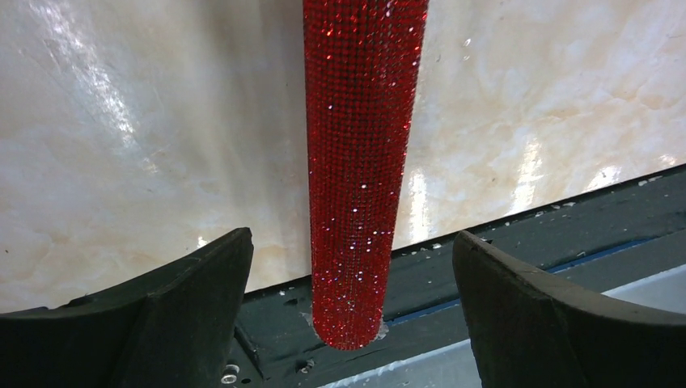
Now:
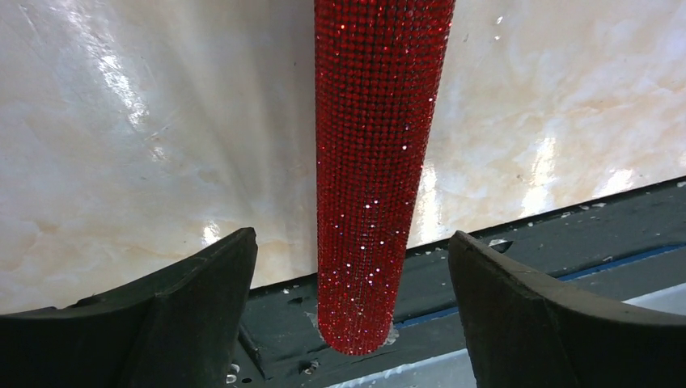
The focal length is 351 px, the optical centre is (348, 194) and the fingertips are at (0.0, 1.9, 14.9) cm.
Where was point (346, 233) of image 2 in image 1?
[336, 235]
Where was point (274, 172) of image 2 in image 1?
[270, 182]
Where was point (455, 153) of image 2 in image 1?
[435, 160]
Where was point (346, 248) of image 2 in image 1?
[337, 249]
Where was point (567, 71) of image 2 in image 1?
[530, 85]
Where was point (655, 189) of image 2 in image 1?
[619, 188]
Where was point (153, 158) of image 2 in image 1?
[158, 172]
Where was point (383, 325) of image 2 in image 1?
[374, 320]
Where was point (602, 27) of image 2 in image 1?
[558, 47]
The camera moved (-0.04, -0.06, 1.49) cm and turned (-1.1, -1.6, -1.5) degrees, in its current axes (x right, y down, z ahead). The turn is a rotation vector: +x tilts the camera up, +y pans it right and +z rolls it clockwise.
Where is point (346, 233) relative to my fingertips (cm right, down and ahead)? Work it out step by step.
Same point in image 1: (336, 235)
Lens distortion: small
Without the rotation = (336, 235) rotated by (1.1, 1.6, 1.5) degrees = (345, 228)
Shift in y = 228 - 233 = -5 px, too small to triangulate
Depth by eye ≈ 12.8 cm
Right of the camera = (x - centre x) · depth / focal length = (346 - 348) · 12.8 / 351 = -0.1 cm
Down from the camera = (y - centre y) · depth / focal length = (233 - 194) · 12.8 / 351 = 1.4 cm
From the fingertips = (right, down, depth) - fingertips = (-0.1, 1.4, 12.8) - (0.0, 1.9, 14.9) = (-0.1, -0.5, -2.1) cm
Between the fingers? no
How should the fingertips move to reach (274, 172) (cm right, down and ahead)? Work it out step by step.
Same point in image 1: (270, 182)
Lens distortion: small
Without the rotation = (270, 182) rotated by (1.1, 1.6, 1.5) degrees = (281, 173)
Shift in x = 281 - 274 = 7 px, too small to triangulate
Depth by eye ≈ 15.0 cm
Right of the camera = (x - centre x) · depth / focal length = (274 - 348) · 15.0 / 351 = -3.2 cm
Down from the camera = (y - centre y) · depth / focal length = (172 - 194) · 15.0 / 351 = -0.9 cm
From the fingertips = (right, down, depth) - fingertips = (-3.2, -0.9, 15.0) - (0.0, 1.9, 14.9) = (-3.2, -2.8, 0.1) cm
Between the fingers? no
